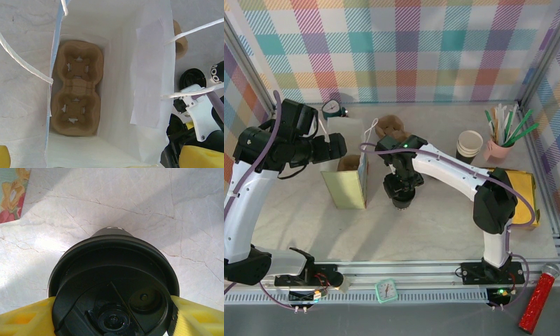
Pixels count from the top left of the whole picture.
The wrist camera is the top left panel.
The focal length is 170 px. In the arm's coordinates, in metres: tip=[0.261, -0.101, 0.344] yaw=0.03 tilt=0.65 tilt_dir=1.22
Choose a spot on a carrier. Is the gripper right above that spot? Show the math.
Carrier: at (76, 88)
Where the gripper would land: (58, 125)
Gap right in the picture ≈ 0.037 m
Gap up in the picture ≈ 0.080 m
Picture right, in the arm's axes = (cos(yaw), sin(yaw)) = (cos(0.03), sin(0.03)) = (1.000, 0.030)
Picture up, in the arm's axes = (-sin(yaw), cos(yaw)) = (-0.030, 1.000)
Move = gap right × picture right + gap up × picture up = 0.037 × (1.000, 0.030) + 0.080 × (-0.030, 1.000) = (0.035, 0.081) m
New position = tip + move = (0.261, -0.101) + (0.035, 0.081) = (0.296, -0.020) m
Length of the move = √(0.035² + 0.081²) = 0.088 m
Lined up (within 0.02 m)? 0.088 ≥ 0.02, so no
